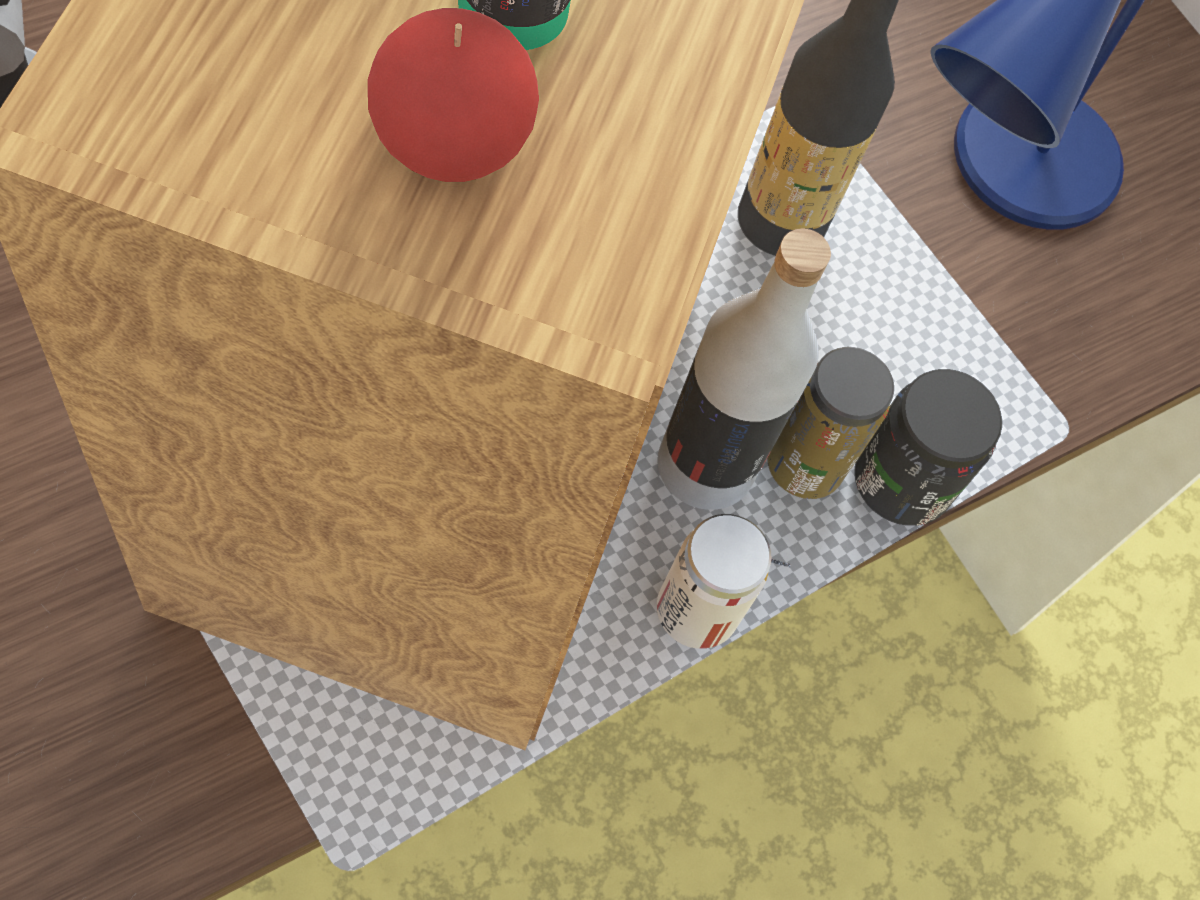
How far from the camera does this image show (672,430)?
112.3 centimetres

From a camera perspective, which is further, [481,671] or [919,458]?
[919,458]

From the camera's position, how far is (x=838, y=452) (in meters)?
1.10

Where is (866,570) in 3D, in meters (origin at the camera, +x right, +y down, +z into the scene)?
(0.376, 0.170, 2.205)

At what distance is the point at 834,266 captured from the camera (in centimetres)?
127.9

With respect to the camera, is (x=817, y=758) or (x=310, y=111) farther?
(x=817, y=758)

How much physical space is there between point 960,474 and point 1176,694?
126.2 centimetres

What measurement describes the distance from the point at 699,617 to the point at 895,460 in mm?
186

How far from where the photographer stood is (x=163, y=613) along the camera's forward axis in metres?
1.07

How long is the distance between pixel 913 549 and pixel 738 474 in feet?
3.85

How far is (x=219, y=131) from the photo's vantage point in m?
0.63

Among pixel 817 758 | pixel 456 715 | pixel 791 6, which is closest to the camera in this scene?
pixel 791 6

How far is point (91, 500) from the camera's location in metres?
1.11

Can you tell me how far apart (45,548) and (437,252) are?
0.59m

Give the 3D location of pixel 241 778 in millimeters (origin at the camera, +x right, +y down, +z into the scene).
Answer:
(-239, 219, 1042)

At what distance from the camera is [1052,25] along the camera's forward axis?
853mm

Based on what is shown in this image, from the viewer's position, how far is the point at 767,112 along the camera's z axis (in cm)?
133.7
